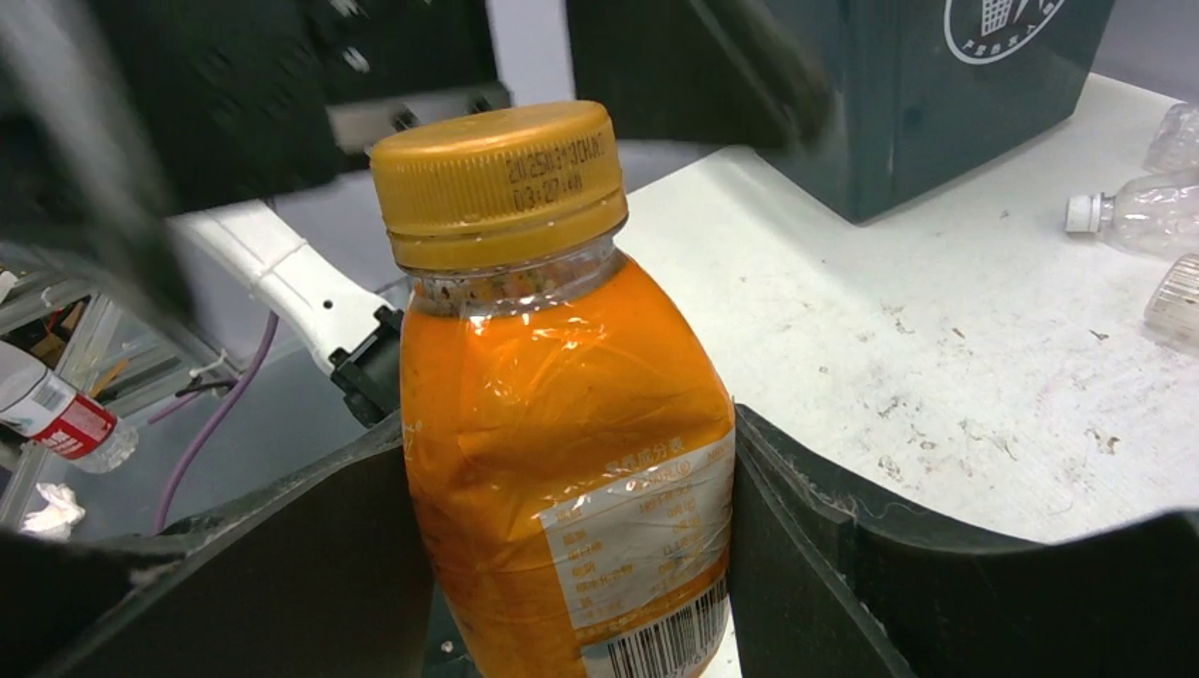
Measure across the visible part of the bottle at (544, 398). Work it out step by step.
Physical size: about 5.3 cm
Edge pixels: (404, 414), (720, 379)
Apparent size = sqrt((720 - 404)^2 + (414 - 379)^2) = 318 px
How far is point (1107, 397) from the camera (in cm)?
42.0
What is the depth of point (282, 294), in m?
0.446
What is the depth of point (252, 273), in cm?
44.2
